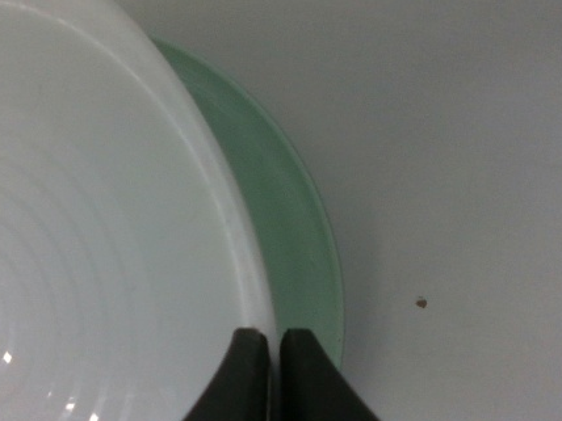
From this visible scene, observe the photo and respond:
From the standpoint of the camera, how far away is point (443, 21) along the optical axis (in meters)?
0.18

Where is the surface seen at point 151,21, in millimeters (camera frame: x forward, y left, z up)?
(199, 44, 64)

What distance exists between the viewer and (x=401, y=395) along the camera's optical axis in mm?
188

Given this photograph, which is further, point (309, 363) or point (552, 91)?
point (552, 91)

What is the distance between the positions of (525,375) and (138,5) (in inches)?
6.68

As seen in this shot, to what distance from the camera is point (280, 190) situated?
0.629 ft

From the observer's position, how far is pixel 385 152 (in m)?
0.19

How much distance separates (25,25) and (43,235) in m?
0.04

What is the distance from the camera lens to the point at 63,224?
124mm

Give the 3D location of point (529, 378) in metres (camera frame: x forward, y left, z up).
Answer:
(0.181, -0.073, -0.049)

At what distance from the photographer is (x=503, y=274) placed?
181 mm

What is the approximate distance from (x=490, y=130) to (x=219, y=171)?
8.2 cm

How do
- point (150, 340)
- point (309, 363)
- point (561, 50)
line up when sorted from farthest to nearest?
point (561, 50) > point (150, 340) > point (309, 363)

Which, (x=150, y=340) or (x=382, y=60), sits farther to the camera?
(x=382, y=60)

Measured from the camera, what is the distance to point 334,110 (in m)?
0.19

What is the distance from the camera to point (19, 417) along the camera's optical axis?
0.424 feet

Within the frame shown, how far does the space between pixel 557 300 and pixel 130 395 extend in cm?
12.5

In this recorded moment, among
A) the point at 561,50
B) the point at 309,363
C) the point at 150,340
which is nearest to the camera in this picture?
the point at 309,363

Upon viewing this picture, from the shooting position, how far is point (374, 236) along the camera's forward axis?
0.618 feet

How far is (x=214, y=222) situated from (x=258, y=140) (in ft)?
0.25

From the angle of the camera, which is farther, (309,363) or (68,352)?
(68,352)

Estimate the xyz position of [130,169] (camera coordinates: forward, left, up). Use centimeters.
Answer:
(12.1, 3.1, 0.8)

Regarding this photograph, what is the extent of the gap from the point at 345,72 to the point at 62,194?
4.00 inches
